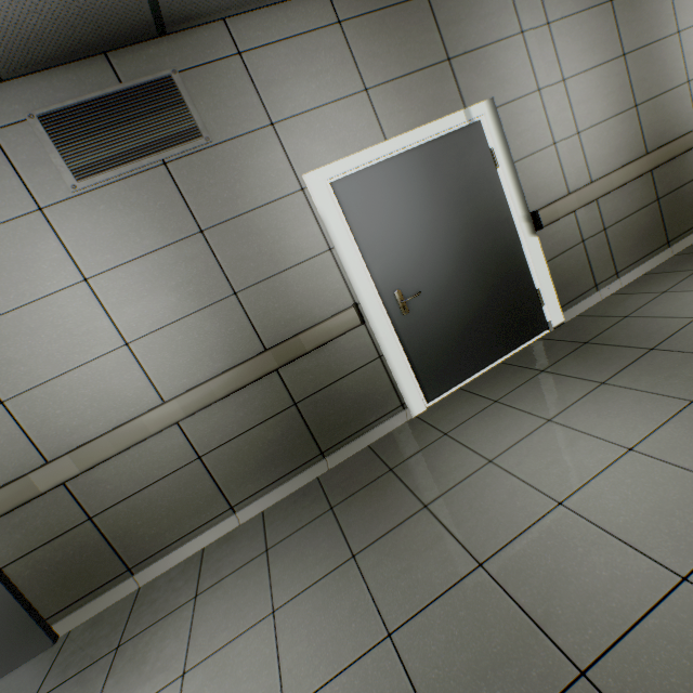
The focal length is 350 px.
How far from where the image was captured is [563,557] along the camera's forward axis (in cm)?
146

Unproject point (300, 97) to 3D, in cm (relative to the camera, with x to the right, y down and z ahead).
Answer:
(-34, -185, 258)

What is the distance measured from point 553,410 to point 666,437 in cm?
62

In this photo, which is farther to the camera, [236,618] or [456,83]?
[456,83]

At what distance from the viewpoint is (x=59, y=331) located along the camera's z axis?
7.53ft

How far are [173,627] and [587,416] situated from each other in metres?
2.82

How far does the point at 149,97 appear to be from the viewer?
2303 mm

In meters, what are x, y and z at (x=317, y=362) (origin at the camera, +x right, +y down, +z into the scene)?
(-0.23, 0.13, 2.82)

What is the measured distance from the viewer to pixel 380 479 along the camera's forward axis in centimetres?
249

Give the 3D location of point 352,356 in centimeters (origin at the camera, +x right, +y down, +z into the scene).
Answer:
(5, 9, 290)

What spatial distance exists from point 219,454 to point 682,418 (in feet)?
9.57

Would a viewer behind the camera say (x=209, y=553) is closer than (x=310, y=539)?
No

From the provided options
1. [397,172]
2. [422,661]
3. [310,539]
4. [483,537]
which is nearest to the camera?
[422,661]

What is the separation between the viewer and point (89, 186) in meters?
2.26

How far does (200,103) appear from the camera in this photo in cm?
240

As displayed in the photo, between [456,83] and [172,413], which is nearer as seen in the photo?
[172,413]

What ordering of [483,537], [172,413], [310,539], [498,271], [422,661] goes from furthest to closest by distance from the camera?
[498,271]
[172,413]
[310,539]
[483,537]
[422,661]

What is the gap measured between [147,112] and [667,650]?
3630 millimetres

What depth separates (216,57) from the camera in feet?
7.87

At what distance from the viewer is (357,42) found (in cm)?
266

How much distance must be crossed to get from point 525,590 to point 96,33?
3.65 m

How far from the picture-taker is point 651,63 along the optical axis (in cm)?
352

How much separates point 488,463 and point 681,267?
318 cm
